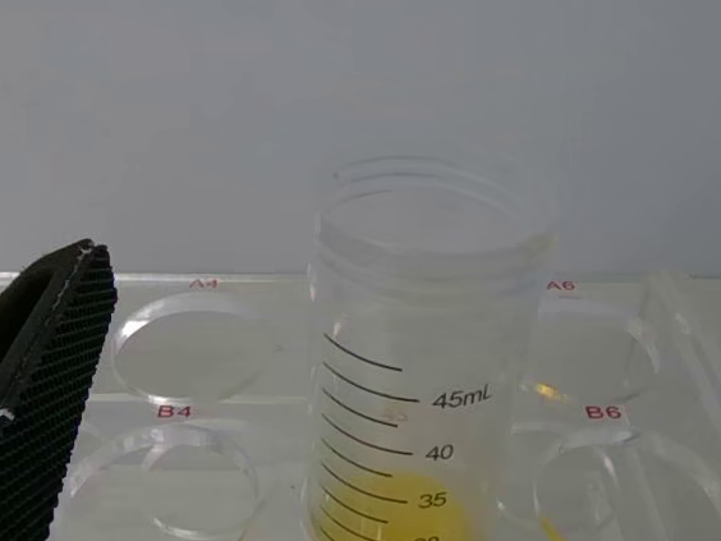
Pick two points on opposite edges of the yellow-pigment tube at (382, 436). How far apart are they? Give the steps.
True size ≈ 2.6 cm
Opposite edges: (313, 421), (502, 464)
Apparent size = √((502 − 313)² + (464 − 421)²) = 194 px
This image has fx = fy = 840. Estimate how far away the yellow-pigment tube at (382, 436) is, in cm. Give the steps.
Distance = focal length × true size / apparent size = 840 × 2.6 / 194 = 11.3 cm
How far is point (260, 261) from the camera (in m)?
0.292
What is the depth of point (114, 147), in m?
0.264
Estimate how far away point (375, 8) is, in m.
0.239
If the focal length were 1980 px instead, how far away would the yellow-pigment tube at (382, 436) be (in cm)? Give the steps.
Distance = focal length × true size / apparent size = 1980 × 2.6 / 194 = 26.5 cm
